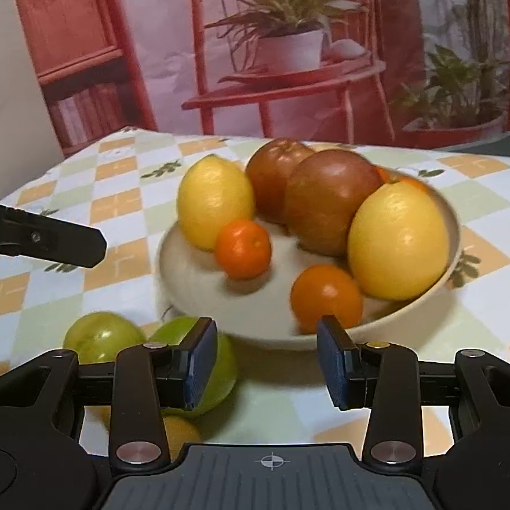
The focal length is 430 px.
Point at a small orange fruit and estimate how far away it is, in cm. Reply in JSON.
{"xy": [243, 244], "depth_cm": 26.5}
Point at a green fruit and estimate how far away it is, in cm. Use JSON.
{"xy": [98, 335], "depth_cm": 20.3}
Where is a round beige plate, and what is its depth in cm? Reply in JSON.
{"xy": [252, 312], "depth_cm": 25.5}
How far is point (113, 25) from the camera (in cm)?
75.4
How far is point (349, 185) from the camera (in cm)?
24.9
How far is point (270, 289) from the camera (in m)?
0.270
